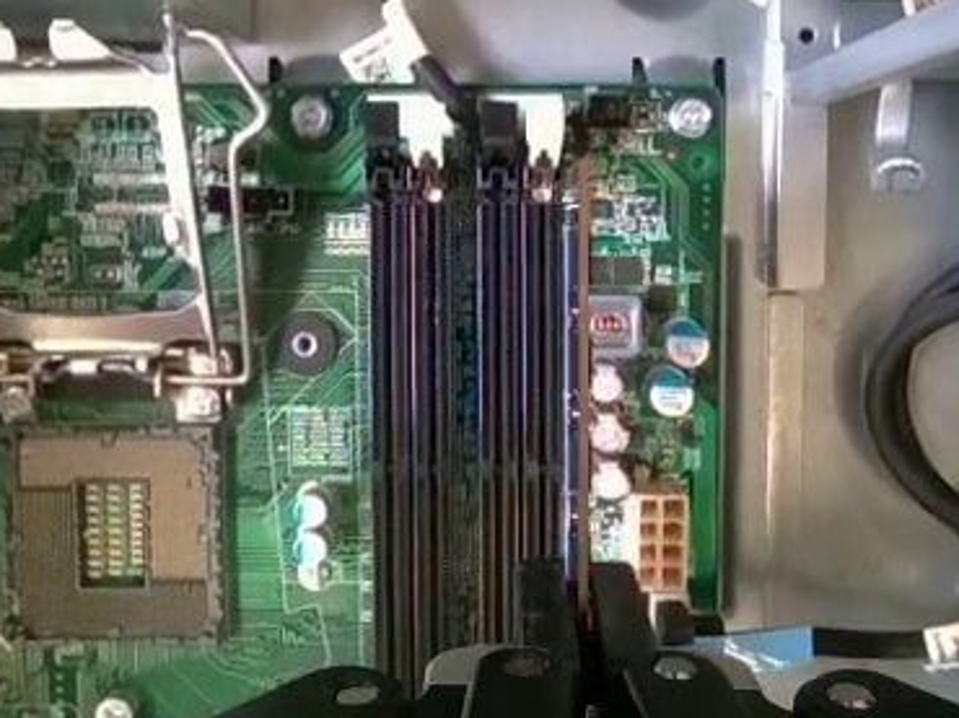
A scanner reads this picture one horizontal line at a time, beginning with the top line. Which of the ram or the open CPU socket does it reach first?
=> the ram
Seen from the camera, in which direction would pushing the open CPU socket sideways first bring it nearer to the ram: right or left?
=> right
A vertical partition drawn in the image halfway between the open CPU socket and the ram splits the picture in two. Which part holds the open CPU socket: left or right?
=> left
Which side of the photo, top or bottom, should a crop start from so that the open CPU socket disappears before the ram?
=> bottom
